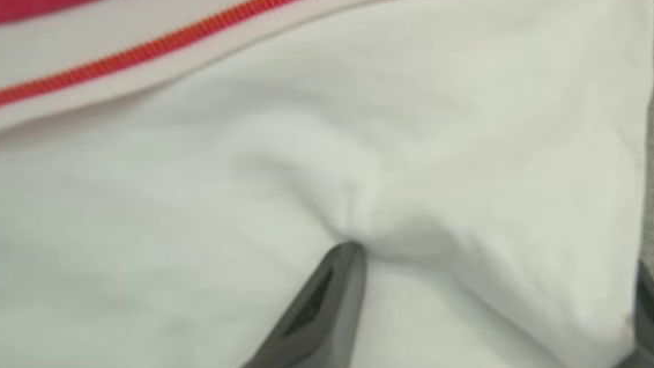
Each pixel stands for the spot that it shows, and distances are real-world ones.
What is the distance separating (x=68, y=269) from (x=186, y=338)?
0.02m

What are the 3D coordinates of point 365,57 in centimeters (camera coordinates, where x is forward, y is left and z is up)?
(10.5, -0.7, 2.3)

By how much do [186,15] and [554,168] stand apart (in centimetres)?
7.0

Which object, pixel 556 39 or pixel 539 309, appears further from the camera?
pixel 556 39

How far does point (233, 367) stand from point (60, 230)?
0.04 m

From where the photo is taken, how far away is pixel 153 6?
11.1cm

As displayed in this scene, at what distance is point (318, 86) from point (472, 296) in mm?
47

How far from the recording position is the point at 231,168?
0.11 meters

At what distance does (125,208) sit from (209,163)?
0.01m

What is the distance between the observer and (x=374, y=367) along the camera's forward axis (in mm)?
91

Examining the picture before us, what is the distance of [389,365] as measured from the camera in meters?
0.09

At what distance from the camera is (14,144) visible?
4.13 inches

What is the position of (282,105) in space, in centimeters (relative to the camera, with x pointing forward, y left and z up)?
(10.8, 0.7, 1.4)

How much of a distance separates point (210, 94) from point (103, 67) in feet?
0.06

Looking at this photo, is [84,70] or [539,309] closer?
[539,309]

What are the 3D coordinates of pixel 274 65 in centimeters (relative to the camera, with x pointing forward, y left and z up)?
(10.7, 0.9, 2.1)

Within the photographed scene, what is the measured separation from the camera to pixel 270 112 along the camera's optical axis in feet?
0.35

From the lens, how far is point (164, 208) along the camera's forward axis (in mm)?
103

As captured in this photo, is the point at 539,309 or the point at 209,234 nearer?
the point at 539,309

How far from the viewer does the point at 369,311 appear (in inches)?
3.80

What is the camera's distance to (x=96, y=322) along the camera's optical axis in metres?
0.10
